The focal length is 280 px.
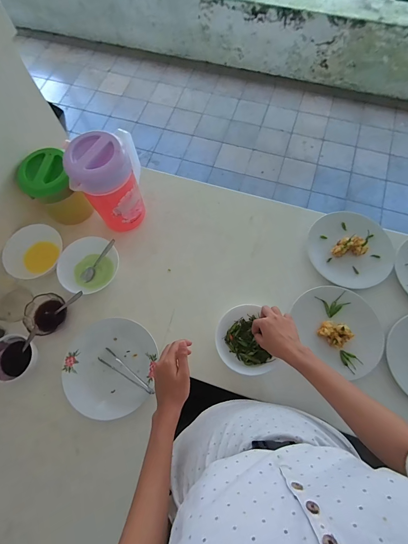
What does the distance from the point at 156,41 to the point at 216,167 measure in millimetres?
1106

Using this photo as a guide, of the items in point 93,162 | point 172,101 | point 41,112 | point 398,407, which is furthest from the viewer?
point 172,101

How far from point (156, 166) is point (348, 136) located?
1239mm

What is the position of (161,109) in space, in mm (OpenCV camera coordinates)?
(-293, -1107, 1892)

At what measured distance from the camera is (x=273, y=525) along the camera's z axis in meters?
0.212

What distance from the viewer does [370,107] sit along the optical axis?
1914 millimetres

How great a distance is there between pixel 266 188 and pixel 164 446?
1.556 metres

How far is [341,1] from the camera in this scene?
1.566 m

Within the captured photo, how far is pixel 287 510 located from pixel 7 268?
0.720 meters

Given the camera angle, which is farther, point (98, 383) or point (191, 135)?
point (191, 135)

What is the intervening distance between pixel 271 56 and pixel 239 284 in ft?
6.253

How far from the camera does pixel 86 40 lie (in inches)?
85.63

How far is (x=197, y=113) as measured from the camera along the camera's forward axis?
6.094ft

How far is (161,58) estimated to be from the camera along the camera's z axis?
2075mm

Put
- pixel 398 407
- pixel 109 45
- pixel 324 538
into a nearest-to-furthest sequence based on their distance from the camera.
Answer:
pixel 324 538 < pixel 398 407 < pixel 109 45

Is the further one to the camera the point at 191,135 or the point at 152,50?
the point at 152,50

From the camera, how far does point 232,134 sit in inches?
72.33

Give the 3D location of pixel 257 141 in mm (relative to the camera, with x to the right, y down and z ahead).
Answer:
(350, -862, 1845)

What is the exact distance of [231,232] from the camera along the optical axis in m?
0.733

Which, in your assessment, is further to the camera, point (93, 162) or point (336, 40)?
point (336, 40)

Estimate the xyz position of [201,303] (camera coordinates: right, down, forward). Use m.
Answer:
(-0.006, 0.077, 0.679)

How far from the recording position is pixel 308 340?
62.8 centimetres

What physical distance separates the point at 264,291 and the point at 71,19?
8.589 feet
